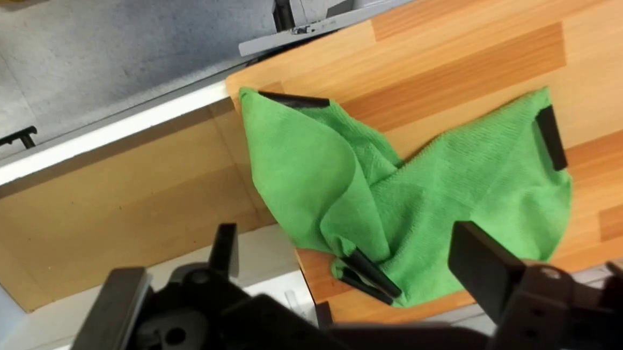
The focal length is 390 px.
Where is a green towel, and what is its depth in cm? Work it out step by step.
Location: (352, 199)
Edge pixels: (261, 197), (571, 197)
Apparent size = 571 - 261 = 310 px
Actual size ≈ 23.1 cm
Distance from the camera = focal length × actual size / apparent size = 390 × 23.1 / 310 = 29.1 cm
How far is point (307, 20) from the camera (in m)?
0.823
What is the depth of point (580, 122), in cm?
29.4
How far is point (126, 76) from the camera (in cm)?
84.0
